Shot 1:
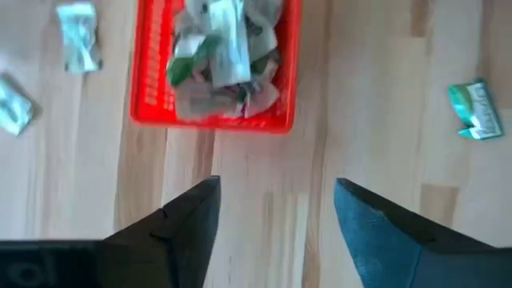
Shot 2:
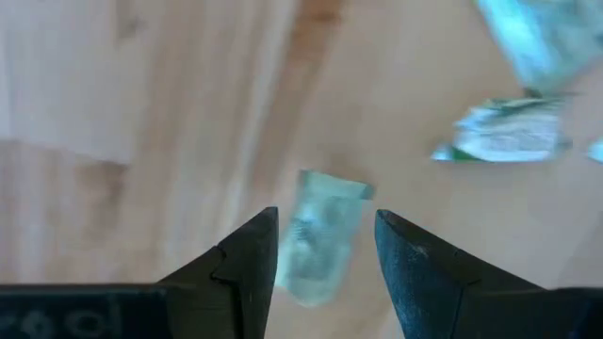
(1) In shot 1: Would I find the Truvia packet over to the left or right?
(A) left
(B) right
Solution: (B)
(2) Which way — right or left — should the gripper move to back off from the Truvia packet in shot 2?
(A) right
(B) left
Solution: (B)
